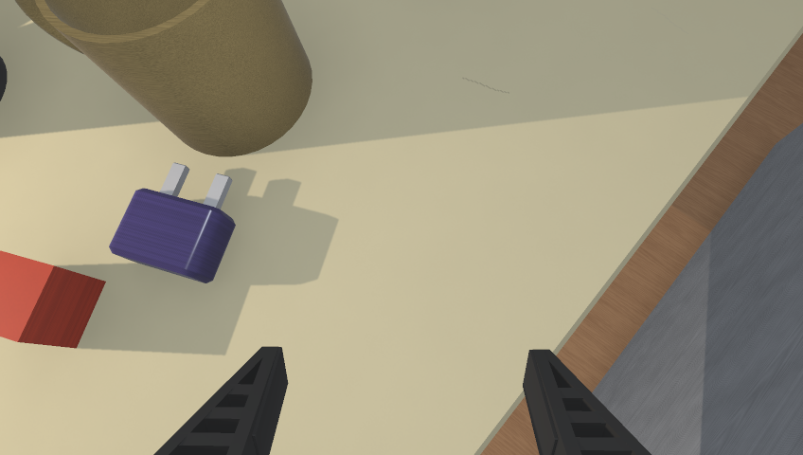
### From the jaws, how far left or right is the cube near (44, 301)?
Left: 0.141 metres

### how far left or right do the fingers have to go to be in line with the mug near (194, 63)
Left: 0.075 metres

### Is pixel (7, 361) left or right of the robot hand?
Left

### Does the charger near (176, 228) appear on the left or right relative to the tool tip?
Left

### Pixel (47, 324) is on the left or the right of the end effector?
Left

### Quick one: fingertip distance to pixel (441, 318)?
0.062 metres

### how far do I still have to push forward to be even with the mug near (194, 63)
0.078 metres

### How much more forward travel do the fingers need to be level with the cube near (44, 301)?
0.048 metres

